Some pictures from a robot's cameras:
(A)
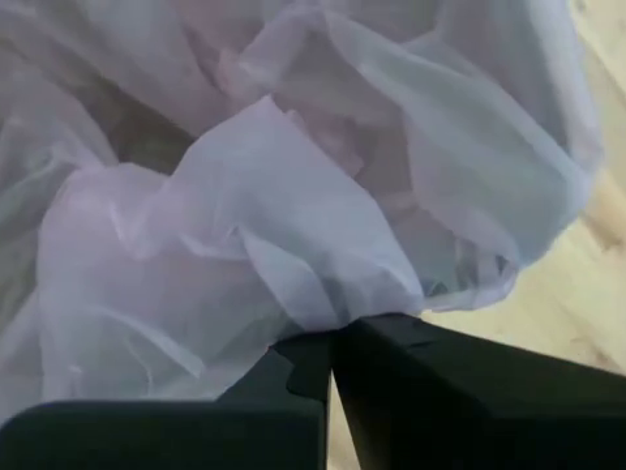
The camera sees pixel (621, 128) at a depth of 12.9 inches.
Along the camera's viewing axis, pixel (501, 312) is 13.2 inches out.
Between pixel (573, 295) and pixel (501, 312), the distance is 2.3 inches.
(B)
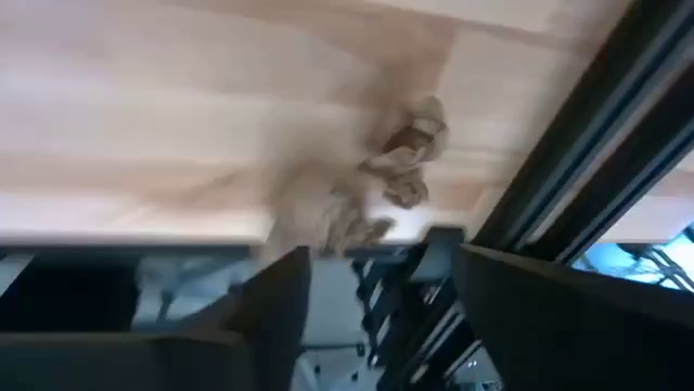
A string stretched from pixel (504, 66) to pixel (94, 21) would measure 6.4 inches.
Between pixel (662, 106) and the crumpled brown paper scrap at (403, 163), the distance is 4.9 inches.
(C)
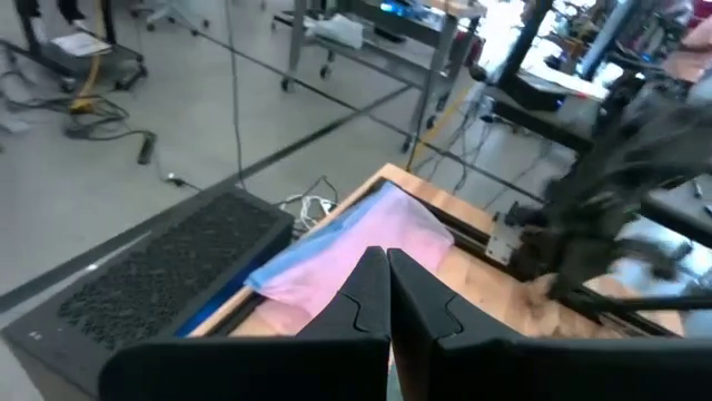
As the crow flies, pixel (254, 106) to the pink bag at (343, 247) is 94.8 inches.
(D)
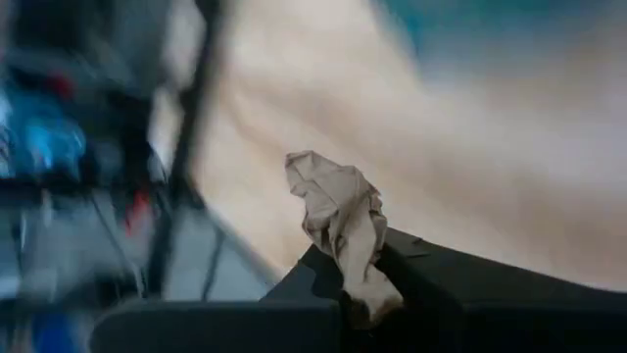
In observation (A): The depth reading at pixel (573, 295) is 13.3 inches.
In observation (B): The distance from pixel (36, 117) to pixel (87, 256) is 3.6 inches.
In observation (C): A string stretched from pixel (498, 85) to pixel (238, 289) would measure 35.5 inches.
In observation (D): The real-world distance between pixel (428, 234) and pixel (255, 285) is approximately 11.3 inches.
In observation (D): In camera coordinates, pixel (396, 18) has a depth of 13.1 inches.
